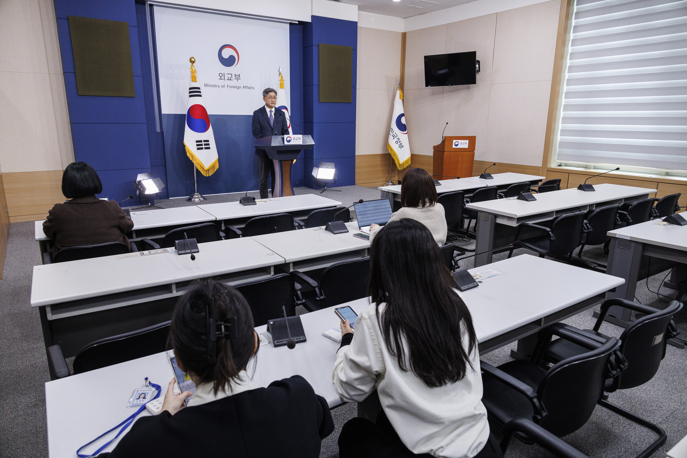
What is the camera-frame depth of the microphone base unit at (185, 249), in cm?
261.3
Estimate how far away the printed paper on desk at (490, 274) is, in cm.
227.9
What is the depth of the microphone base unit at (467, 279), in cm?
210.2
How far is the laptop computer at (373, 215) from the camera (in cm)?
318.6
